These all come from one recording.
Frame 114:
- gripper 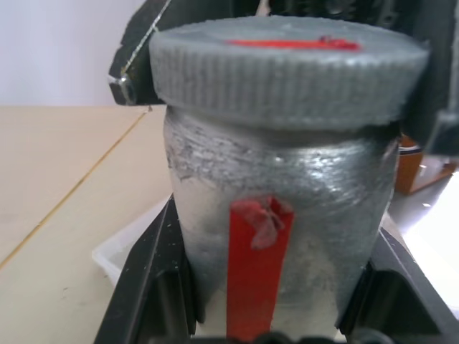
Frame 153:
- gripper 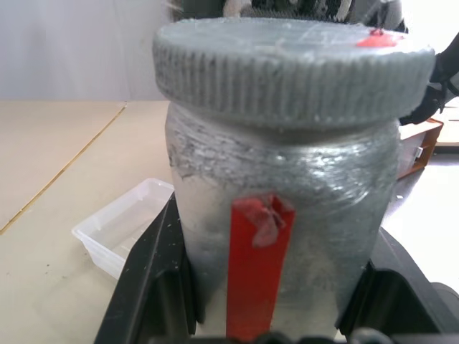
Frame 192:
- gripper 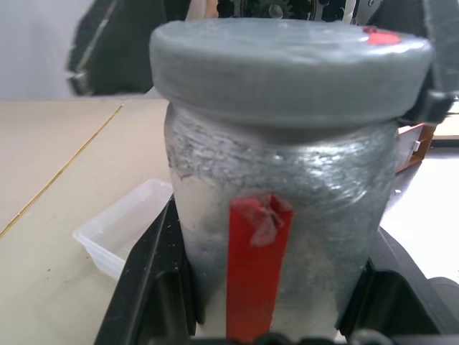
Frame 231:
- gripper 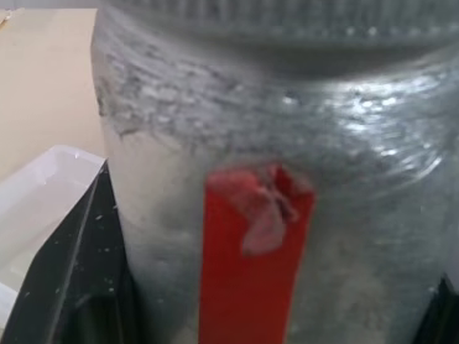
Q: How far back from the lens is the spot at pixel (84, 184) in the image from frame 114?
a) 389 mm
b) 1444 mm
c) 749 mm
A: a) 389 mm
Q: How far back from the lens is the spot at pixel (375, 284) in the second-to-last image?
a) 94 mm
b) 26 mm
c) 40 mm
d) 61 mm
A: d) 61 mm
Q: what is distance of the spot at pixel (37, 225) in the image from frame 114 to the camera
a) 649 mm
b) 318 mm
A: b) 318 mm
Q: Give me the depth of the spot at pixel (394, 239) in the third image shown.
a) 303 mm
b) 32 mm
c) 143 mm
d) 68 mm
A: d) 68 mm
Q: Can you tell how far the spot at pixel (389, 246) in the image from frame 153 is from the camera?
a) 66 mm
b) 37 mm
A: a) 66 mm
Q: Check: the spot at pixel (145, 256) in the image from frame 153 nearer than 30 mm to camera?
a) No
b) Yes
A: a) No
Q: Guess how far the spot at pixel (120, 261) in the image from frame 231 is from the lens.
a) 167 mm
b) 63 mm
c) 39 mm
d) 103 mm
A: b) 63 mm
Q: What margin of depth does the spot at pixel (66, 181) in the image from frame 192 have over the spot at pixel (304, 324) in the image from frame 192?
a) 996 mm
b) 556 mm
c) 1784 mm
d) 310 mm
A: d) 310 mm
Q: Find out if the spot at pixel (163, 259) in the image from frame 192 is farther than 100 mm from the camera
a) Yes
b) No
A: b) No
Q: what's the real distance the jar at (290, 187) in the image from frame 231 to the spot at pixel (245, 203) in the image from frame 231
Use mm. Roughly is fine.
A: 5 mm
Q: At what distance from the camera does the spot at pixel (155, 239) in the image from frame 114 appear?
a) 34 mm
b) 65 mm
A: b) 65 mm
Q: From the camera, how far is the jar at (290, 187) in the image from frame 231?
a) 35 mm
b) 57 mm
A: b) 57 mm
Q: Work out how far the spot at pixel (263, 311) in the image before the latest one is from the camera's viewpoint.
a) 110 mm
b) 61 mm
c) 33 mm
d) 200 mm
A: b) 61 mm
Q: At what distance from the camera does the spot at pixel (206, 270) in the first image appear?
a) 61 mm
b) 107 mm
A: a) 61 mm
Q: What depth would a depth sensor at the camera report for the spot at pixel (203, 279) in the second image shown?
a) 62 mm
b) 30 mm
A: a) 62 mm
